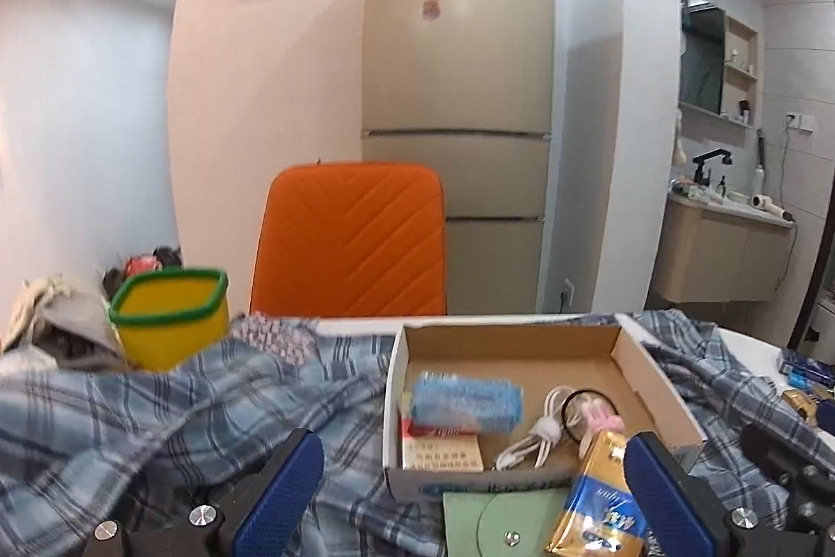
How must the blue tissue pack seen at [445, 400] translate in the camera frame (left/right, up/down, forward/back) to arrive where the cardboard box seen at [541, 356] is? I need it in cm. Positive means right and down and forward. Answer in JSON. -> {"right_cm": 9.3, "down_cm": -2.0, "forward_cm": 13.4}
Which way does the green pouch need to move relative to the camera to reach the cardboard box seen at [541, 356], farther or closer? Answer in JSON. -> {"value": "farther"}
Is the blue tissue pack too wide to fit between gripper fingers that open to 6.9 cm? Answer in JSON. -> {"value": false}
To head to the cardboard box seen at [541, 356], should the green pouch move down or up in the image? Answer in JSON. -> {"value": "up"}
